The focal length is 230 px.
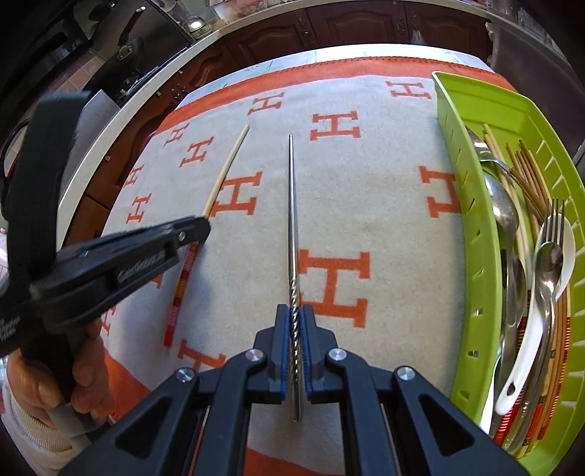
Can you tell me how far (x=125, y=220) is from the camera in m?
0.256

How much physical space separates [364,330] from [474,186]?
101 mm

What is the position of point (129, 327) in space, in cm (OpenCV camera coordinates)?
(-17.1, 7.8, 17.8)

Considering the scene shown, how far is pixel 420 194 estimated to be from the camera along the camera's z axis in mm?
132

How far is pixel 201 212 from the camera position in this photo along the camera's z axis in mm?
194

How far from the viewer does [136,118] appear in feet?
1.199

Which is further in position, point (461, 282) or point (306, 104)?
point (306, 104)

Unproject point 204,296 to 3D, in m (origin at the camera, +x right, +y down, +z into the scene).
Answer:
(-0.067, 0.033, 0.158)

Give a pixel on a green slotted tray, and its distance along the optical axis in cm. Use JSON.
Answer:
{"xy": [471, 227], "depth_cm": 9.6}

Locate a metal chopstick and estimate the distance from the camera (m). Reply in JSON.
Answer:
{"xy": [291, 204], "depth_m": 0.160}

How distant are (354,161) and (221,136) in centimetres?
17.4

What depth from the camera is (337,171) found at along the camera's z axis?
0.160 m

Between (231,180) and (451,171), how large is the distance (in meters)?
0.188

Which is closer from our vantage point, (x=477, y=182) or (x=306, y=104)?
(x=477, y=182)

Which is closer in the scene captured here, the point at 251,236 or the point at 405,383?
the point at 405,383

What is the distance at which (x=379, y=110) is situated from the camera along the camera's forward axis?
0.173 m

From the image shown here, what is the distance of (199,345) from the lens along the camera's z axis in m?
0.144

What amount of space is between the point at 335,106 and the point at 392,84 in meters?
0.084

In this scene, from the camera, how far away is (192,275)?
0.170 metres
